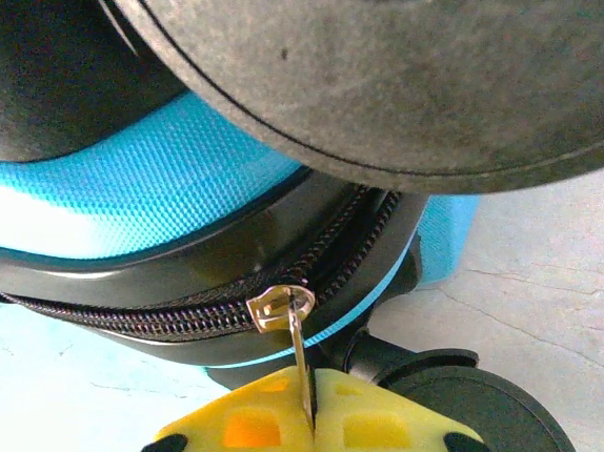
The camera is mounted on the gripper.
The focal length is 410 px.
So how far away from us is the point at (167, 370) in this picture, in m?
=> 0.202m
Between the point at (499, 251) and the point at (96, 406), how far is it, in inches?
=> 8.1in
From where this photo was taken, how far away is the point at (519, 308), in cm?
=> 16.7cm
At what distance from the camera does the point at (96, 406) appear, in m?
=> 0.201m
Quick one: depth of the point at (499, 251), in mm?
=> 186mm
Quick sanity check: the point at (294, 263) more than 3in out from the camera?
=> Yes
